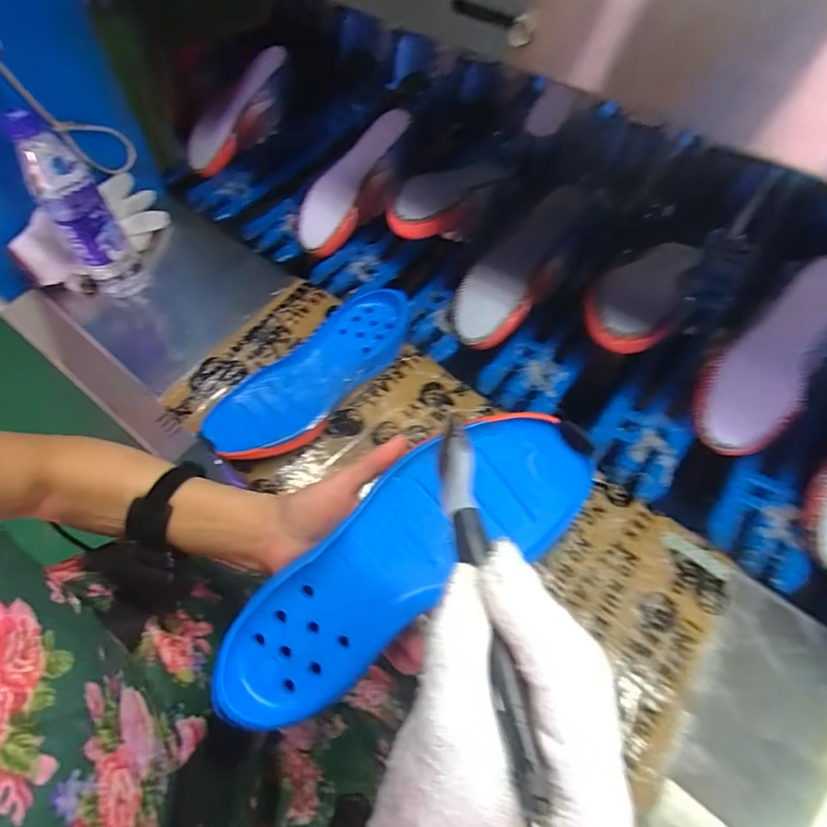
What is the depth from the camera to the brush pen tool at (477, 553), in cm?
21.3
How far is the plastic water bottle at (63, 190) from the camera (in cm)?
54.5
